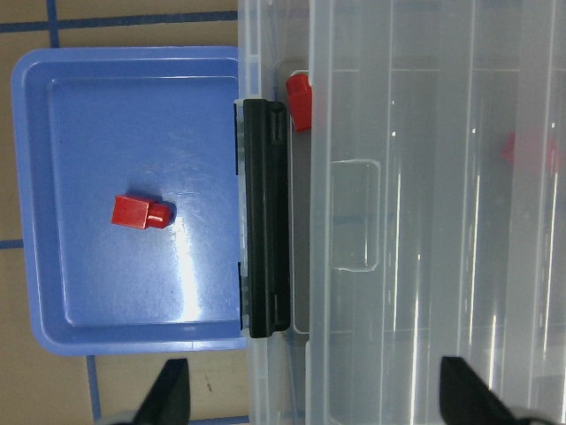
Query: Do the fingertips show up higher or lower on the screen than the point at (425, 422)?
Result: higher
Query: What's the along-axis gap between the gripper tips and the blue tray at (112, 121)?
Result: 0.314m
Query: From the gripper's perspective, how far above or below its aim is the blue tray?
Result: up 0.129m
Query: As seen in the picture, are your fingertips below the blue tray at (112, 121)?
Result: yes
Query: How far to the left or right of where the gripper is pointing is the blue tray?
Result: left 0.206m
